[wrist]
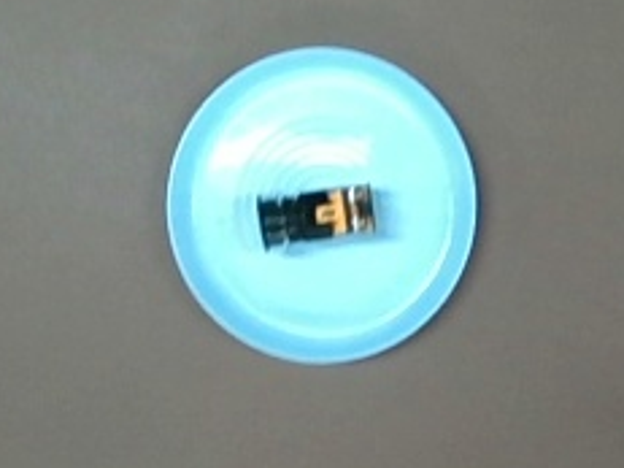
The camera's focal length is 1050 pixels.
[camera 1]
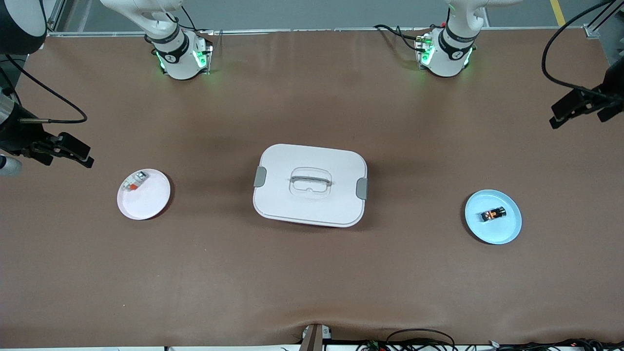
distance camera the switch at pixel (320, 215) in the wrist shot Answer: Around 60.2 centimeters.
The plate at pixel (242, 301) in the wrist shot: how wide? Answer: Around 18.8 centimeters across.
